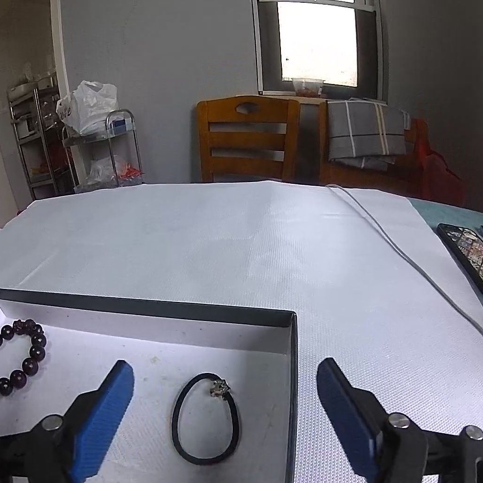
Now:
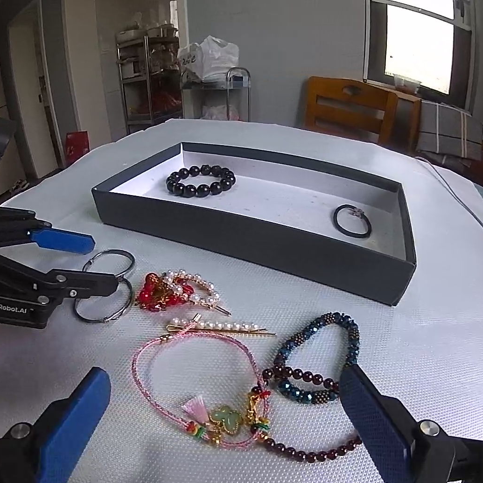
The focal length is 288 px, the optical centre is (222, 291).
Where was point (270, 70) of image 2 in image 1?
[154, 105]
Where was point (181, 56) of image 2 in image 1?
[59, 110]
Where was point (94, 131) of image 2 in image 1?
out of view
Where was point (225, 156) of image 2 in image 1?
[35, 303]
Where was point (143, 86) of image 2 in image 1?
[39, 144]
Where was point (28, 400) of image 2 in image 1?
out of view
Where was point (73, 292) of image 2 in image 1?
moved
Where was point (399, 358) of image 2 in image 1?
out of view
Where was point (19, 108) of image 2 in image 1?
out of view
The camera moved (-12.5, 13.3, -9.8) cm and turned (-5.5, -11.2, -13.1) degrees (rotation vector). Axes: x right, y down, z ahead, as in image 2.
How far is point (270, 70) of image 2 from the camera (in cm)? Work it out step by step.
Same point in image 1: (154, 105)
Lens distortion: too large to triangulate
Depth ≈ 105.2 cm
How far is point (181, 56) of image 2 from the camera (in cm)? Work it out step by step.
Same point in image 1: (59, 110)
Lens distortion: too large to triangulate
Depth ≈ 101.9 cm
